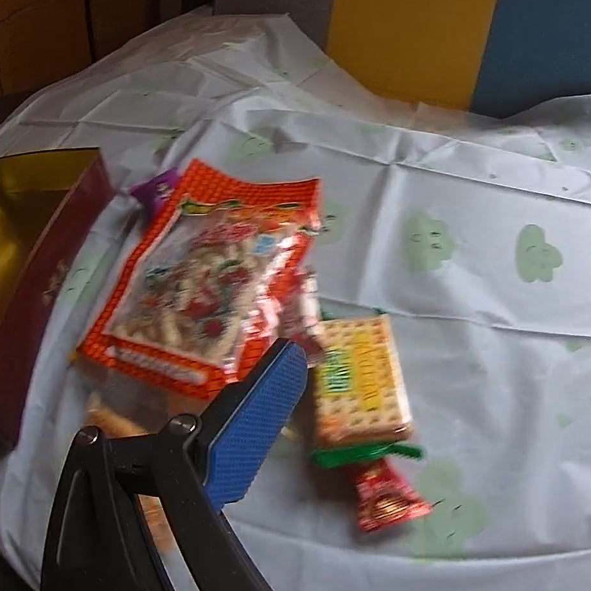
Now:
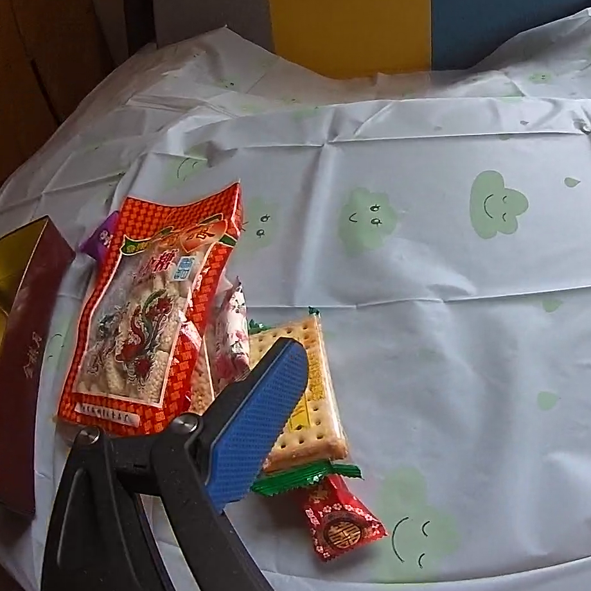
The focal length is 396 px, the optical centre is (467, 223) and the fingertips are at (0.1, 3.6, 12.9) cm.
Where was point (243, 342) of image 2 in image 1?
[318, 325]
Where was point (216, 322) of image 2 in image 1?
[285, 302]
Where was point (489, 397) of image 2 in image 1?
[519, 411]
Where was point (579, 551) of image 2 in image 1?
[578, 544]
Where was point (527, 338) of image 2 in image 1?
[552, 368]
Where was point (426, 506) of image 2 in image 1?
[460, 493]
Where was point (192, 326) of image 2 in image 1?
[269, 301]
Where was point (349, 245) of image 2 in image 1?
[411, 261]
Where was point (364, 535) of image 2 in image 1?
[408, 511]
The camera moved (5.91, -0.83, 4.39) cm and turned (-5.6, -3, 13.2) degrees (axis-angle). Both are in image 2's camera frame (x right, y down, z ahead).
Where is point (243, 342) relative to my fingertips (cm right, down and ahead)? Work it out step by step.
Same point in image 1: (318, 325)
Lens distortion: too large to triangulate
Estimated depth ≈ 18.6 cm
Right of the camera ≈ -12.3 cm
Down from the camera ≈ 6.6 cm
From the fingertips = (right, down, depth) - fingertips = (-12.3, 6.6, 18.6) - (0.1, 3.6, 12.9) = (-12.4, 3.0, 5.7) cm
Between the fingers? no
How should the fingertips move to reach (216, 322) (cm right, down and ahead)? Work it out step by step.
Same point in image 1: (285, 302)
Lens distortion: too large to triangulate
Estimated depth ≈ 19.9 cm
Right of the camera ≈ -15.2 cm
Down from the camera ≈ 6.0 cm
From the fingertips = (right, down, depth) - fingertips = (-15.2, 6.0, 19.9) - (0.1, 3.6, 12.9) = (-15.3, 2.4, 7.0) cm
Between the fingers? no
